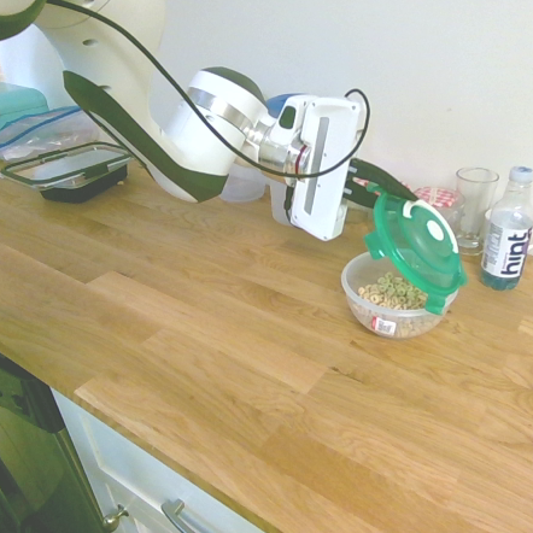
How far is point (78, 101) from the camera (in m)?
0.447
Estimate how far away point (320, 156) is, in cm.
64.0
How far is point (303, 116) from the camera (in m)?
0.622
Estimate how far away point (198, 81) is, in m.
0.592
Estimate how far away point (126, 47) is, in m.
0.411
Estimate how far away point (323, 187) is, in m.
0.652
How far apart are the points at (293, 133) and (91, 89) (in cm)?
26.3
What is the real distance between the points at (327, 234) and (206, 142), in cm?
20.7
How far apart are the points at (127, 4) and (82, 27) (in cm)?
4.0
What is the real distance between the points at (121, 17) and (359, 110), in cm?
30.0
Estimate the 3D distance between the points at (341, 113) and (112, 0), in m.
0.296
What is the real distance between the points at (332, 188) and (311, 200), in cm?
4.1
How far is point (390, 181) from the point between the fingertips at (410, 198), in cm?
3.5
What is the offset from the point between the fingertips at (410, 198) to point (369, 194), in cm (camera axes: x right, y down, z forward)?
-5.2, -0.6, 1.5
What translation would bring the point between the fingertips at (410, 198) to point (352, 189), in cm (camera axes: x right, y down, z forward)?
-7.4, -1.4, 2.6
